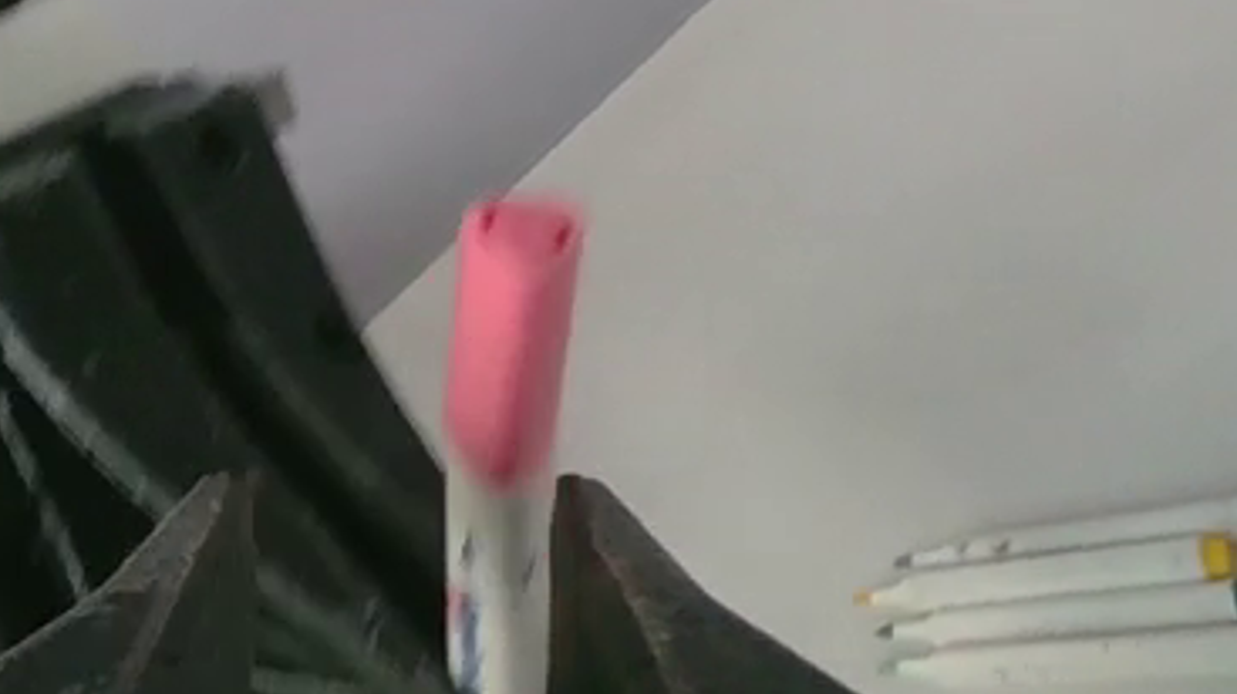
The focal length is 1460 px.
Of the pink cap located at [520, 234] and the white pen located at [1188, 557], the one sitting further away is the white pen.
